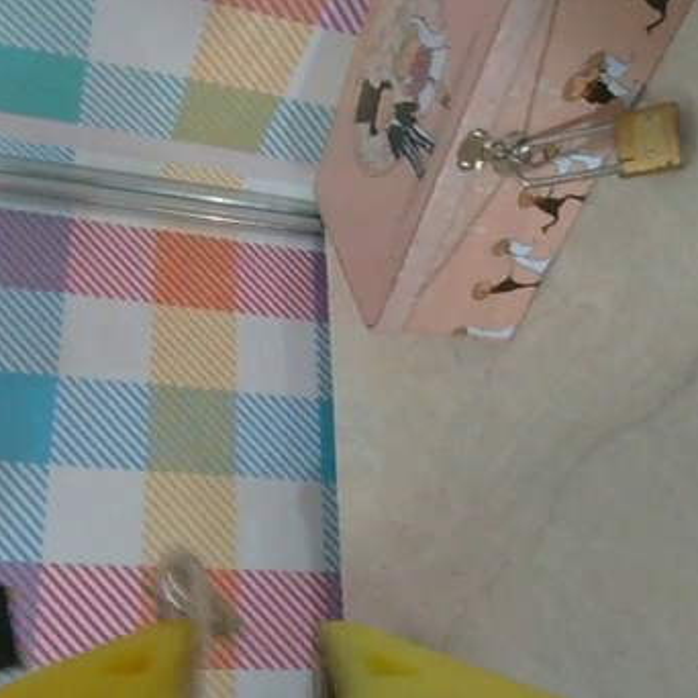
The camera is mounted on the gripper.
In the frame, the brass padlock at (645, 137) relative to the pink box at (460, 94) is on the right.
The vertical direction in the image that takes the gripper away from the pink box at (460, 94) is down.
